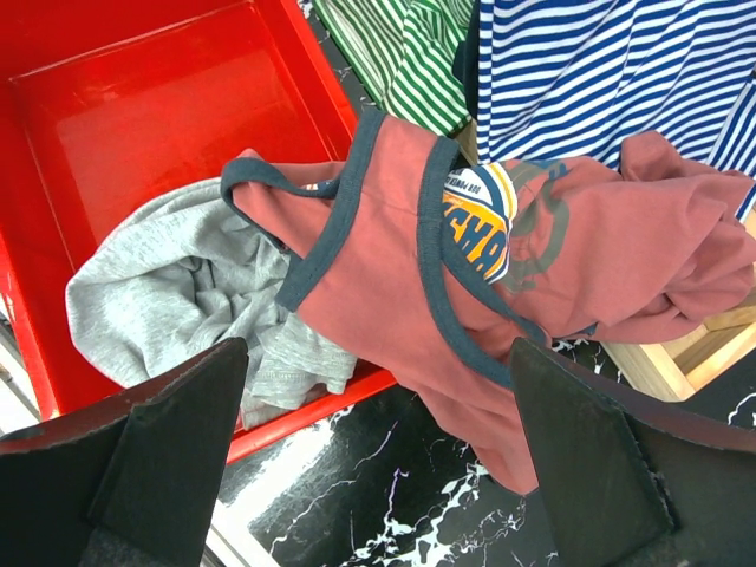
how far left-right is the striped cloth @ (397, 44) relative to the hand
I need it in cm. 1.8 centimetres to the right.
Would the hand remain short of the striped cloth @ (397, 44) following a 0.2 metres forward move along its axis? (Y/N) Y.
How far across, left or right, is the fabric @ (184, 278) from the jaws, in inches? 6.2 inches to the left.
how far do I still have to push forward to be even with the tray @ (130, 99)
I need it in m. 0.349 metres.
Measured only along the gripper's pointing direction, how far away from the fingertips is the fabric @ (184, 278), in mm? 164 millimetres.
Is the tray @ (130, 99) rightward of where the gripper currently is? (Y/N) N.
